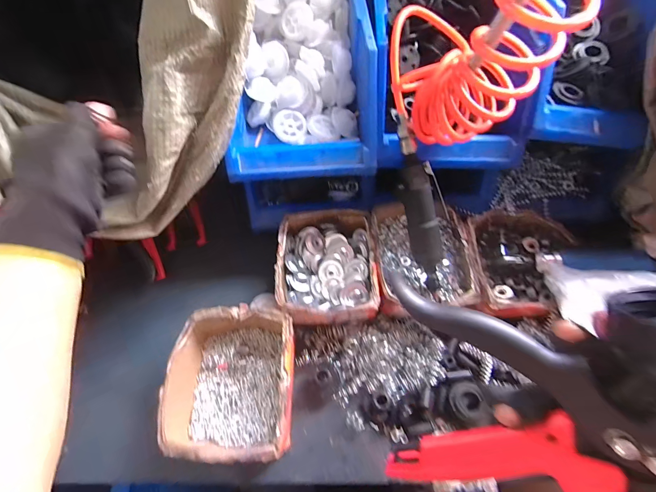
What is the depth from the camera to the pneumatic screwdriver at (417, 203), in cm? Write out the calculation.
Edge pixels: (404, 116), (434, 291)
Real span across the view ≈ 23.5 cm
Span in pixels = √((434 - 404)² + (291 - 116)²) = 178 px
Focal length ≈ 320 px
Depth = focal length × real span / span in pixels = 320 × 23.5 / 178 = 42.2 cm
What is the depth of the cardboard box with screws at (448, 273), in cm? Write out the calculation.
Edge pixels: (400, 202), (400, 317)
Real span across the view ≈ 17.0 cm
Span in pixels = 317 - 202 = 115 px
Depth = focal length × real span / span in pixels = 320 × 17.0 / 115 = 47.3 cm
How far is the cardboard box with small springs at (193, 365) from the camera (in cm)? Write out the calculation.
Edge pixels: (225, 306), (225, 463)
Real span across the view ≈ 19.9 cm
Span in pixels = 463 - 306 = 157 px
Depth = focal length × real span / span in pixels = 320 × 19.9 / 157 = 40.6 cm
